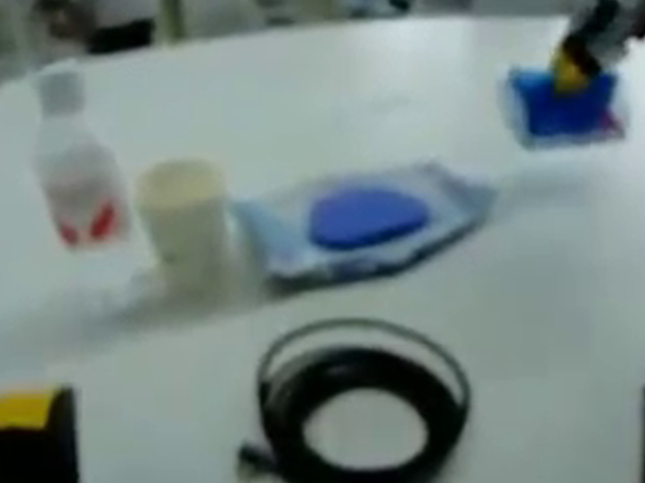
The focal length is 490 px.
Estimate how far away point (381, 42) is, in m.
1.08
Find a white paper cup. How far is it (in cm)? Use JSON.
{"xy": [181, 192], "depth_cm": 32.0}
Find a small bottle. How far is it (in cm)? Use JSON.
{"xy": [78, 174], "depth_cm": 26.4}
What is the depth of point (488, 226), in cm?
42.5
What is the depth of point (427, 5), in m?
2.39
